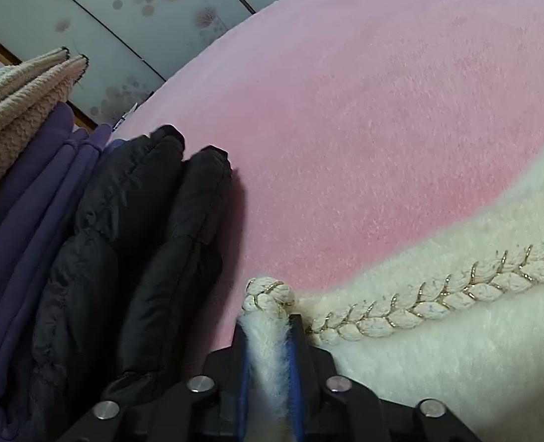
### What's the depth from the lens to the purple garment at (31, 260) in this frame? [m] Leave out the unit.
0.124

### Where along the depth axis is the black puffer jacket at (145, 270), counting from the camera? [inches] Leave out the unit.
5.5

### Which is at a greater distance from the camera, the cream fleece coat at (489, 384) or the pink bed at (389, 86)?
pink bed

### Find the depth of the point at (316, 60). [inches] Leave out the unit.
10.6

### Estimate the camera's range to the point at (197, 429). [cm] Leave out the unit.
6.0

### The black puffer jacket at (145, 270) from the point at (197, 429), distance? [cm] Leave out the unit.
9.5

